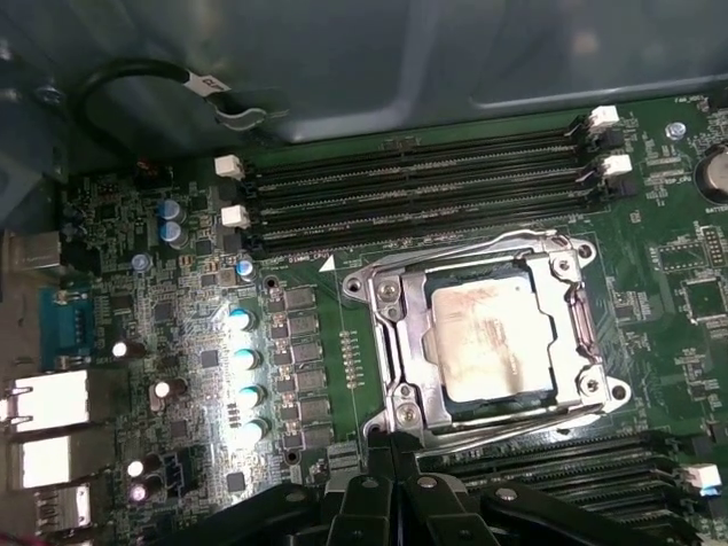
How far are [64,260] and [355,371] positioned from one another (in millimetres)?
111

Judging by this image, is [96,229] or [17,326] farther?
[96,229]

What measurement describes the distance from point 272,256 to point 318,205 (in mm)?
27

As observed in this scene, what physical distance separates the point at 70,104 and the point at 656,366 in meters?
0.224

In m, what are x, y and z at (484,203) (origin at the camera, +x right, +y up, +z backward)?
(0.049, 0.028, -0.186)

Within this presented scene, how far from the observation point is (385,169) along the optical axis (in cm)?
18.8

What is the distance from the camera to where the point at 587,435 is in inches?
6.71

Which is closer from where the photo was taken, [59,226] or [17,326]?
[17,326]

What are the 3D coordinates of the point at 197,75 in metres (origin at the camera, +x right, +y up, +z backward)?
(-0.053, 0.063, -0.145)

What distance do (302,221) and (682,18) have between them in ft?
0.489

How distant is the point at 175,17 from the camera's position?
0.399 feet

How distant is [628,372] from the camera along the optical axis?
17.6 cm

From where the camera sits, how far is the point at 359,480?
11.3cm

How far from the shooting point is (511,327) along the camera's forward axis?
0.558 feet

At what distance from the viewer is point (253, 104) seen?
0.547 ft

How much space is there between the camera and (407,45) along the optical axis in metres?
0.146

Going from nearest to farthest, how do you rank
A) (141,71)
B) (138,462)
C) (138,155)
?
1. (141,71)
2. (138,462)
3. (138,155)

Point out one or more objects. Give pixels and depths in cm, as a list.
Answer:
- cpu cover (399, 325): 17.2 cm
